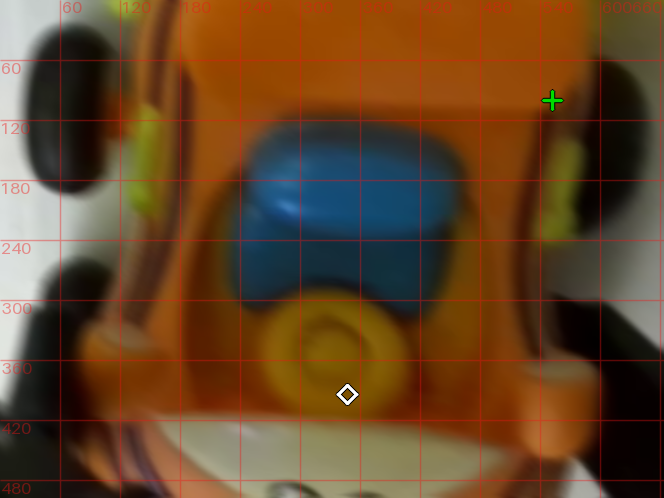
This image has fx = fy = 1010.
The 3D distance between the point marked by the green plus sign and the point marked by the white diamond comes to 0.046 metres.
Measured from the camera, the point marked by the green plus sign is 0.133 metres away.
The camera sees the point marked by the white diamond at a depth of 0.141 metres.
